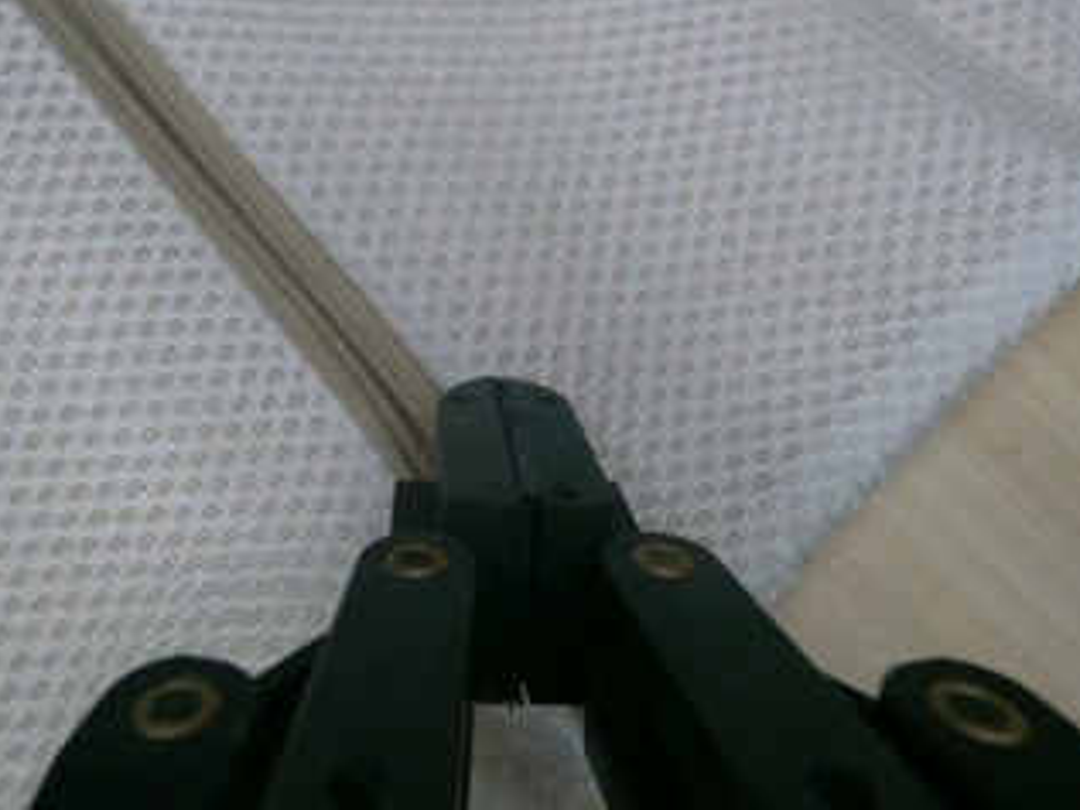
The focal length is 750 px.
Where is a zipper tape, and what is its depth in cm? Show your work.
Position in the image: (223, 196)
Edges: (208, 242), (272, 190)
Span in the image = √((272 − 208)² + (242 − 190)²) = 82 px
True span ≈ 1.4 cm
Depth = focal length × true span ÷ span in the image = 750 × 1.4 ÷ 82 = 12.8 cm
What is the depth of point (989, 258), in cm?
11.9
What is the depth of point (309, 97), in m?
0.131
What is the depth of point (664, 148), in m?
0.126
